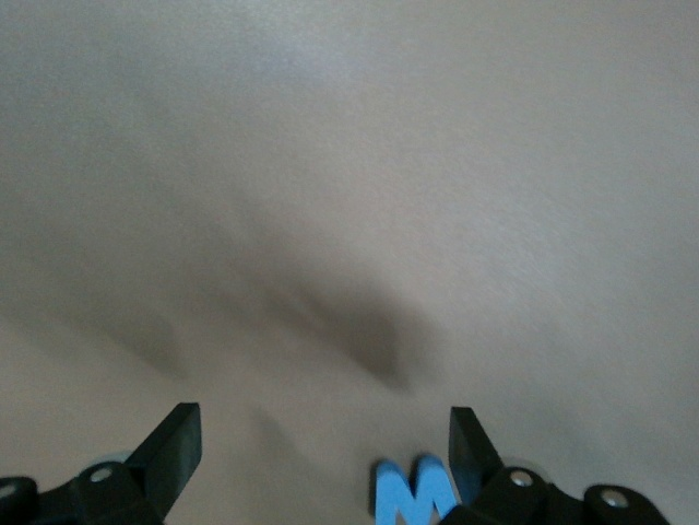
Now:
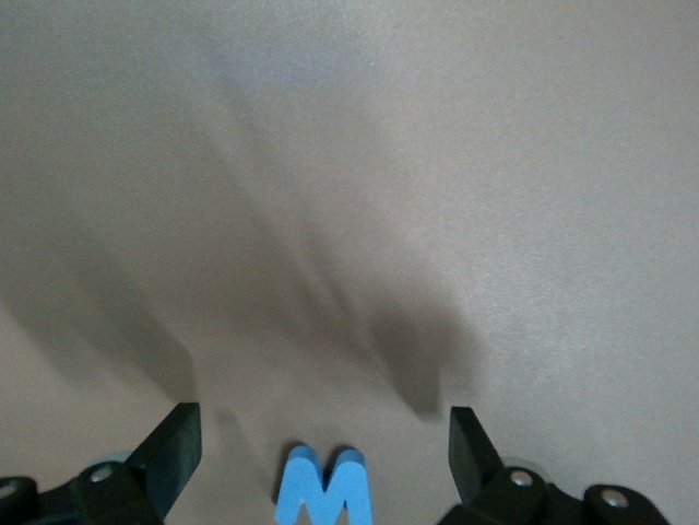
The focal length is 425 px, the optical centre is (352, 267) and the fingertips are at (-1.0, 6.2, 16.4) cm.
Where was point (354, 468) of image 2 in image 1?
[436, 473]
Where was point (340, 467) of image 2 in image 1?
[424, 474]
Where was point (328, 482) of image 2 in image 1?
[415, 490]
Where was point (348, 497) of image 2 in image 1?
[436, 498]
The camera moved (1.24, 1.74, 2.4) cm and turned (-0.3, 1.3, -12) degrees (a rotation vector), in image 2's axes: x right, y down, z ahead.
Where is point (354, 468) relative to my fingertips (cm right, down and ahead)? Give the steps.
In image 1: (436, 473)
Lens distortion: small
Without the rotation = (436, 473) rotated by (0.3, -1.3, 12) degrees = (382, 482)
Shift in x = 382 - 354 = 28 px
Pixels from centre = 382 - 352 = 30 px
Depth = (focal length * move right - pixels from centre * move ahead) / shift = (425 * 1.24 - 30 * 2.4) / 28 = (527 - 72) / 28 = 455 / 28 = 16.2 cm
Right of the camera = (x - centre x) * depth / focal length = (354 - 352) * 16.2 / 425 = 0.1 cm
Down from the camera = (y - centre y) * depth / focal length = (468 - 267) * 16.2 / 425 = 7.7 cm
From the fingertips = (right, down, depth) - fingertips = (0.1, 7.7, 16.2) - (-1.0, 6.2, 16.4) = (1.1, 1.5, -0.2) cm
Is that point where the fingertips would close? maybe
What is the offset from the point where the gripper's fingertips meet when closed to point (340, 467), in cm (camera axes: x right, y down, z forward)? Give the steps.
In image 1: (424, 474)
Lens distortion: small
Without the rotation = (424, 474) rotated by (0.3, -1.3, 12) degrees = (370, 480)
Shift in x = 370 - 340 = 30 px
Pixels from centre = 370 - 352 = 18 px
Depth = (focal length * move right - pixels from centre * move ahead) / shift = (425 * 1.24 - 18 * 2.4) / 30 = (527 - 43.2) / 30 = 483.8 / 30 = 16.1 cm
Right of the camera = (x - centre x) * depth / focal length = (340 - 352) * 16.1 / 425 = -0.5 cm
Down from the camera = (y - centre y) * depth / focal length = (467 - 267) * 16.1 / 425 = 7.6 cm
From the fingertips = (right, down, depth) - fingertips = (-0.5, 7.6, 16.1) - (-1.0, 6.2, 16.4) = (0.5, 1.4, -0.3) cm
Is that point where the fingertips would close? maybe
